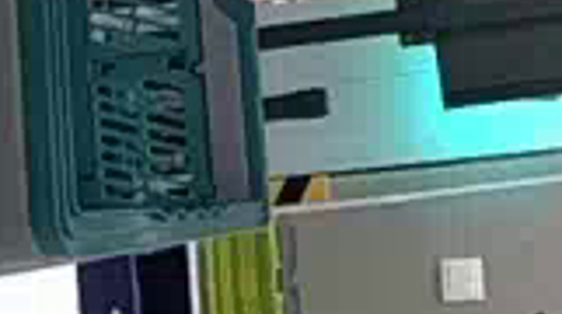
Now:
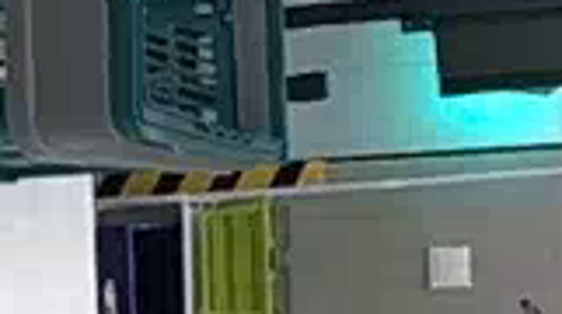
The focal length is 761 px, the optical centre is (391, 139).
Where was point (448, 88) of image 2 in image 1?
[453, 101]
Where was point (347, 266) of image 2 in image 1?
[357, 283]
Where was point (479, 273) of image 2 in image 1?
[493, 286]
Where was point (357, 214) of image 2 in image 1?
[366, 229]
